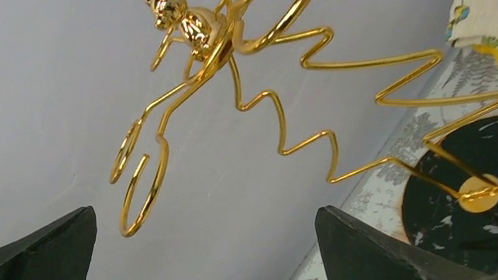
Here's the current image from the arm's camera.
Could you work out how far sideways the hand needs to shift to line up with the dinosaur-print cloth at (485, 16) (inches)?
Answer: right by 10.3 inches
Is the gripper going to be short of the dinosaur-print cloth even after moving 22 inches in the direction it points?
Answer: no
